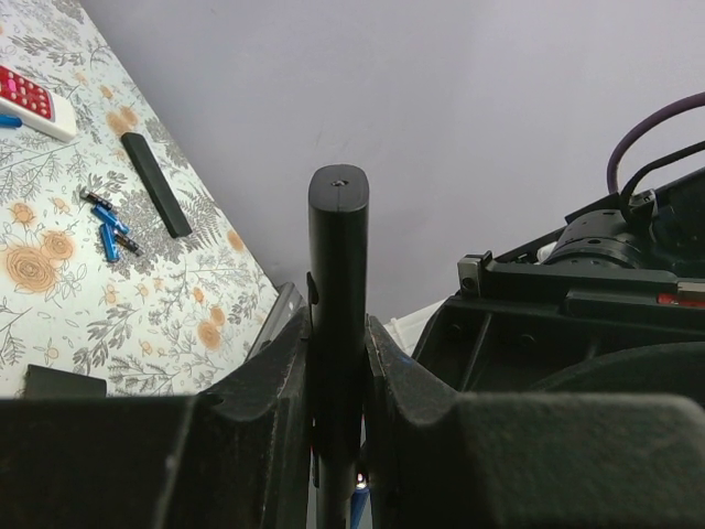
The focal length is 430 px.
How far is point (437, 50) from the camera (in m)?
0.645
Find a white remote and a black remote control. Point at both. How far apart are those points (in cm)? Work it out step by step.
White remote: at (42, 110), depth ≈ 43.6 cm
Black remote control: at (138, 149), depth ≈ 56.8 cm
Gap across the image ≈ 3.6 cm
Depth gap = 56.8 − 43.6 = 13.2 cm
Distance = √(gap across the image² + depth gap²) = √(3.6² + 13.2²) = 13.7 cm
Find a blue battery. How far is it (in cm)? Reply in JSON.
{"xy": [106, 215], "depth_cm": 46.4}
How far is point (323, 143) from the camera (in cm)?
71.6
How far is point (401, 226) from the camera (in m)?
0.761
